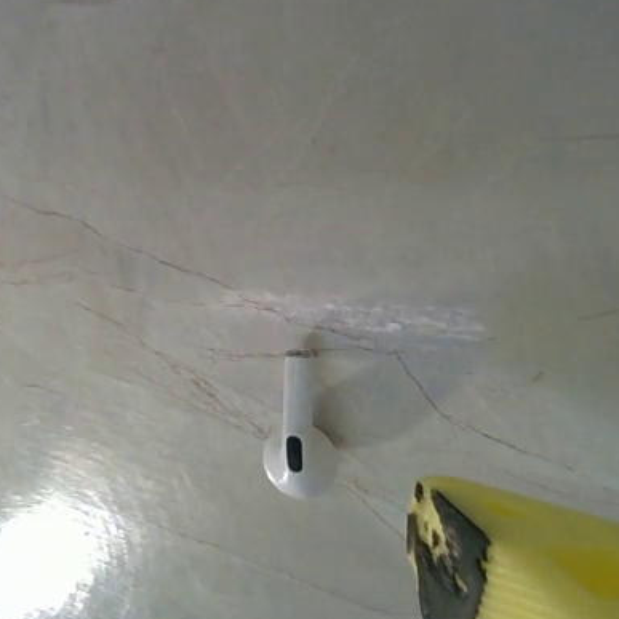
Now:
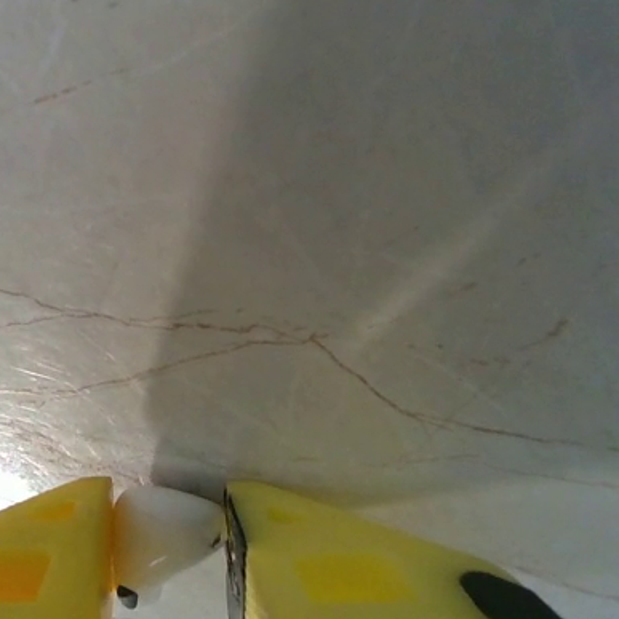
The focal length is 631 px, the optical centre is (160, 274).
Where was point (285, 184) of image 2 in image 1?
[398, 258]
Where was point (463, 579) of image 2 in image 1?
on the gripper
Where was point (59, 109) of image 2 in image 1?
[288, 191]
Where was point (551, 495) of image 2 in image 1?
[525, 494]
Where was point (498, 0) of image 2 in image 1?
[521, 192]
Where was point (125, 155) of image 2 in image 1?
[316, 223]
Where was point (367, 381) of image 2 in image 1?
[421, 387]
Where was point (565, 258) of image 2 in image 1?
[544, 333]
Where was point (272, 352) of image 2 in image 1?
[369, 356]
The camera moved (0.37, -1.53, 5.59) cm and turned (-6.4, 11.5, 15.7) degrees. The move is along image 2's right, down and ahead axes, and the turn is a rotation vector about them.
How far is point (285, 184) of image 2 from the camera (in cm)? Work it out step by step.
Match in image 1: (398, 258)
Lens distortion: small
Corrected for the turn = (398, 258) rotated by (6.4, -11.5, -15.7) degrees = (244, 145)
Parallax in x = 244 - 285 = -41 px
Pixels from centre = 244 - 160 = 84 px
Depth = (focal length * move right - pixels from centre * move ahead) / parallax = (631 * 0.37 - 84 * 5.59) / (-41) = (233.47 - 469.56) / (-41) = -236.09 / (-41) = 5.8 cm
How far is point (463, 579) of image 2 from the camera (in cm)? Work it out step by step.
Match in image 1: it moves with the camera, so can't triangulate
Estimated depth: about 6.2 cm
